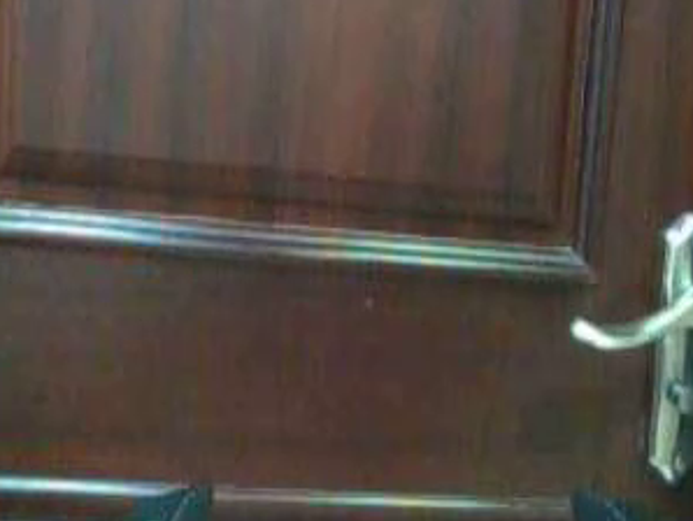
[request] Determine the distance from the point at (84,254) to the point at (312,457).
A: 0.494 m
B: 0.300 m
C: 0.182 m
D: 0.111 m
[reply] C
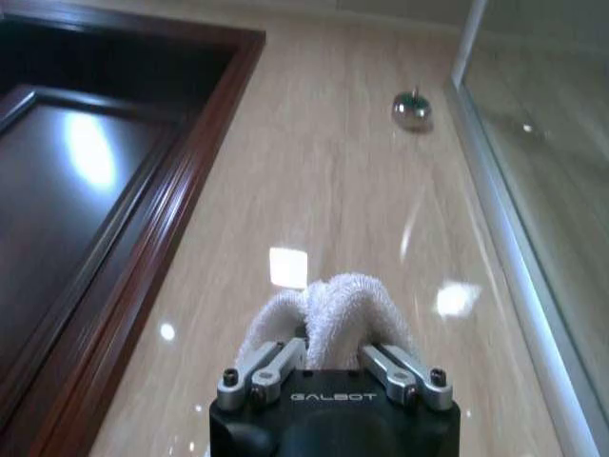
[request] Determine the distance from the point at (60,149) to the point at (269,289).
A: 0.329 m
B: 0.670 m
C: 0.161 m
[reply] B
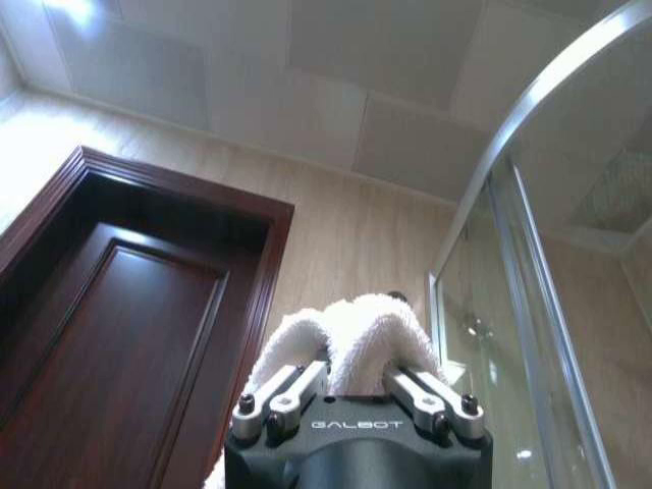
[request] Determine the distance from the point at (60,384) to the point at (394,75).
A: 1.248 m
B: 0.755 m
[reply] A
